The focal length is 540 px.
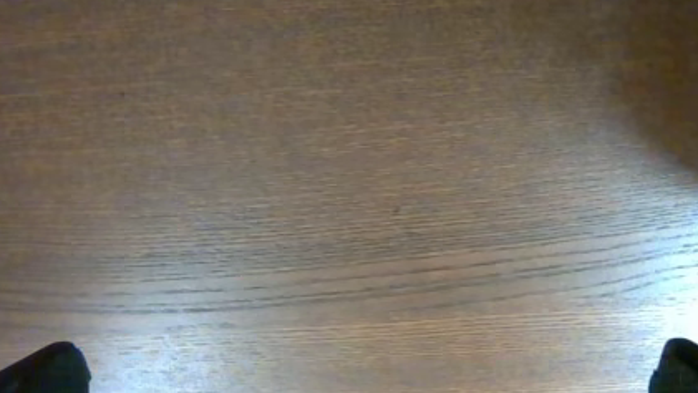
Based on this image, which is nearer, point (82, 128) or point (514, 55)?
point (514, 55)

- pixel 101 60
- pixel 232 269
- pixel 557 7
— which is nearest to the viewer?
pixel 557 7

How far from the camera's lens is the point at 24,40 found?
9.58 inches

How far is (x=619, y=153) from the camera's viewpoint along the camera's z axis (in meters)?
0.234

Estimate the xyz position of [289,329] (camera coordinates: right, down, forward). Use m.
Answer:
(-0.030, 0.069, 0.286)

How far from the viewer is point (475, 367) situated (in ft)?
0.933

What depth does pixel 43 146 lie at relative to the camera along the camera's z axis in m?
0.261

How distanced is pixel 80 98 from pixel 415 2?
0.511 feet

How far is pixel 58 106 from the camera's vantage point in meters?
0.253

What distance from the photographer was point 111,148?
25.8 cm

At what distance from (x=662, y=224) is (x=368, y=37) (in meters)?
0.163

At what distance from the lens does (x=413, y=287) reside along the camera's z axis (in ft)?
0.885

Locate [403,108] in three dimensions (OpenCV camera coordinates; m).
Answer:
(0.025, -0.039, 0.237)

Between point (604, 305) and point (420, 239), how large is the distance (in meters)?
0.101

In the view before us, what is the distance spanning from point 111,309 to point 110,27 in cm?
14.4

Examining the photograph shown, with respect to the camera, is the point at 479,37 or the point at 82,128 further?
the point at 82,128

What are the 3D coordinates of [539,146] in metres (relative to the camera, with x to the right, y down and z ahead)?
(0.086, -0.023, 0.237)

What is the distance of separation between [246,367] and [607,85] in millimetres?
230

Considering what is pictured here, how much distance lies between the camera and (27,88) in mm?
251

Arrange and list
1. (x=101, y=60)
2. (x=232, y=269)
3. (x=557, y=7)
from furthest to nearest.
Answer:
1. (x=232, y=269)
2. (x=101, y=60)
3. (x=557, y=7)

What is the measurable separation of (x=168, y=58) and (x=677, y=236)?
0.249 meters

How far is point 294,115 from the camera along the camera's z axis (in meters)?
0.243

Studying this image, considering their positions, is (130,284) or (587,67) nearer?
(587,67)
